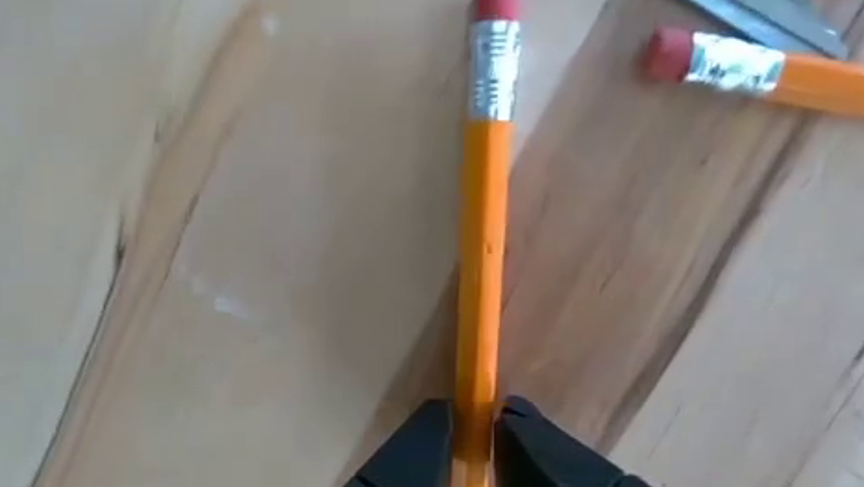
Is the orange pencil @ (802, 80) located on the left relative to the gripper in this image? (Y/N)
N
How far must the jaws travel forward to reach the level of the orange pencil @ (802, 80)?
0.007 m
